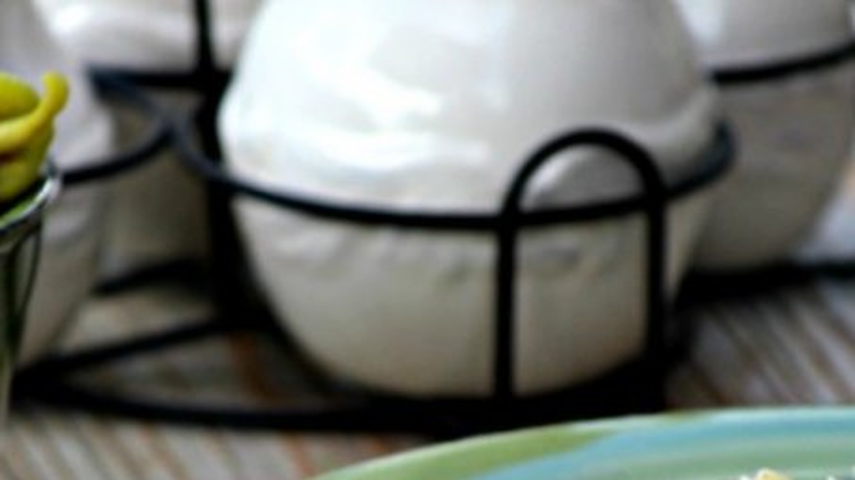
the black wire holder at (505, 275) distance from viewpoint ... 38.4 inches
